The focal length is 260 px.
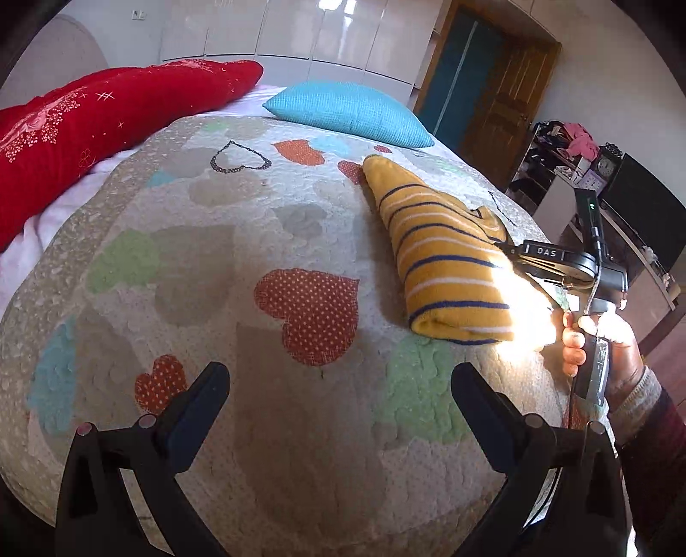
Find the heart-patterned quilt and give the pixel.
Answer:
(206,257)

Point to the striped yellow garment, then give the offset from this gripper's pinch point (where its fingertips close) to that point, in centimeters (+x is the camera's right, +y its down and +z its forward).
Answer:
(442, 253), offset (8.4, -6.2, 7.5)

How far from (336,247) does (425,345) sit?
0.437 feet

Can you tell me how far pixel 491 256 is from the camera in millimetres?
208

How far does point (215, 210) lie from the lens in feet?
0.893

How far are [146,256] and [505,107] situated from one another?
3233 mm

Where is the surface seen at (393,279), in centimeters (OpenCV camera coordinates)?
(5.2, -0.7, 25.6)

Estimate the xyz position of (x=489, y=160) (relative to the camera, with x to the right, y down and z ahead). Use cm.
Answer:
(162.0, -137.2, 228.8)

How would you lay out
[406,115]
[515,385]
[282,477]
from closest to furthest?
1. [282,477]
2. [515,385]
3. [406,115]

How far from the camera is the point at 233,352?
0.168m

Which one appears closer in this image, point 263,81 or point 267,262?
point 267,262

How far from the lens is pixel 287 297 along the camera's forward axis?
0.213m

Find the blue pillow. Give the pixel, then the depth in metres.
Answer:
[347,112], 0.531 metres

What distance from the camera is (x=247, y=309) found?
0.639ft

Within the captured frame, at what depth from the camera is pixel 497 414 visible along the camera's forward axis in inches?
2.64

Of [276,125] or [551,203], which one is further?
[551,203]

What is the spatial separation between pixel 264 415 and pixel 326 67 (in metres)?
2.210

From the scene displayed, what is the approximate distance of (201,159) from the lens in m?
0.357

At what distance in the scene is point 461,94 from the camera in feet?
7.620

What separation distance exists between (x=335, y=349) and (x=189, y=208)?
0.777ft
